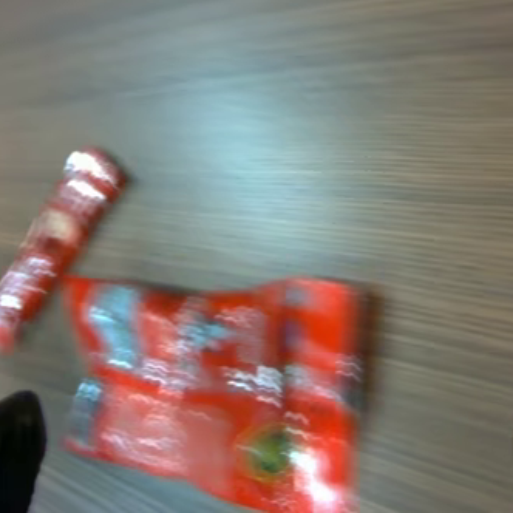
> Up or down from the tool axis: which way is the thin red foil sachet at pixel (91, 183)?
down
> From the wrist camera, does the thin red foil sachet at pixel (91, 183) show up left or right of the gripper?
left
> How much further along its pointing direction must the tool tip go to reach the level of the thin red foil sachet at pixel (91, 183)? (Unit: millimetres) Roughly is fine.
205
